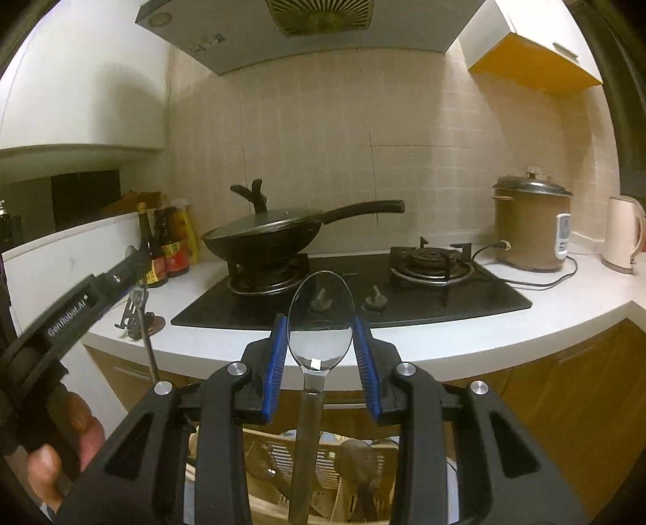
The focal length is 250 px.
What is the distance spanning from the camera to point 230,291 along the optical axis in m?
0.579

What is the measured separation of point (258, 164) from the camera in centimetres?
81.3

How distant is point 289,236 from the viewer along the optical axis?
0.504 meters

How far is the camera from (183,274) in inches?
31.11

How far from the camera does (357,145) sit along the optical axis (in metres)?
0.761

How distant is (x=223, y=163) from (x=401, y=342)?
83.7cm

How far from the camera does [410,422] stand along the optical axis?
0.181 ft

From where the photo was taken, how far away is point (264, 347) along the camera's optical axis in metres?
0.095

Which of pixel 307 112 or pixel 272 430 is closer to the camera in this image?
pixel 272 430

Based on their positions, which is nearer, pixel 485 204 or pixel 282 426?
pixel 282 426

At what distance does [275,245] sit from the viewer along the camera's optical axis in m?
0.508

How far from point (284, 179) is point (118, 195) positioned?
845 millimetres

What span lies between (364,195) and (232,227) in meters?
0.466

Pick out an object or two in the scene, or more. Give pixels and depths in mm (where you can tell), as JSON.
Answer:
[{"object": "lidded wok", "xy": [267, 238], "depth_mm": 482}, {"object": "beige slotted basket", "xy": [335, 465], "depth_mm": 162}, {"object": "rice cooker", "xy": [533, 226], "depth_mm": 458}, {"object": "white counter", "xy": [485, 343], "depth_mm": 289}, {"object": "kettle", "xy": [624, 234]}]

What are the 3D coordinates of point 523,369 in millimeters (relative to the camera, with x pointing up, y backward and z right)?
(-191, -303, 359)

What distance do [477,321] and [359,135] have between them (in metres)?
0.675

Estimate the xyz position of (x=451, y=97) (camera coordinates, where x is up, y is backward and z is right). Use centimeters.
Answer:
(59.8, -65.8, 47.0)

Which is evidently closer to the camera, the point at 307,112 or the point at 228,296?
the point at 228,296
